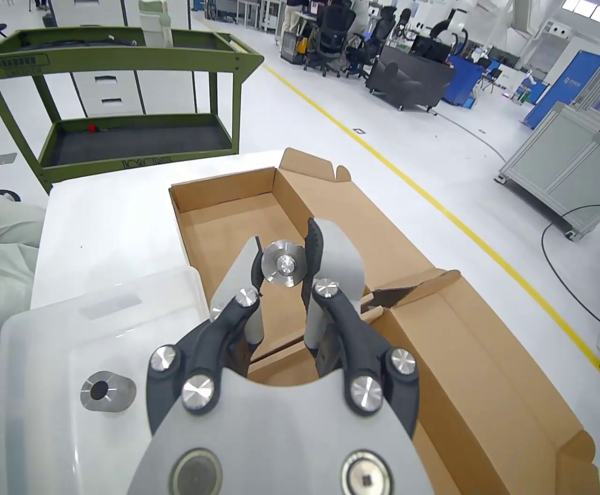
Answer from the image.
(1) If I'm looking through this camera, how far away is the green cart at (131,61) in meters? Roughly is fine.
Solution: 0.5
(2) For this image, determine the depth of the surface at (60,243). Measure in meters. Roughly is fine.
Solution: 0.4
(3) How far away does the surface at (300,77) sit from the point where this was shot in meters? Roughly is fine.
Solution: 3.3
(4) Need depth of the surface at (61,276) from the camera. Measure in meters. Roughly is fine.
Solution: 0.3
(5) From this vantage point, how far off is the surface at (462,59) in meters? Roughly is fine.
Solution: 3.5
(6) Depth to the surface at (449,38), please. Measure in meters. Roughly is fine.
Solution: 2.8
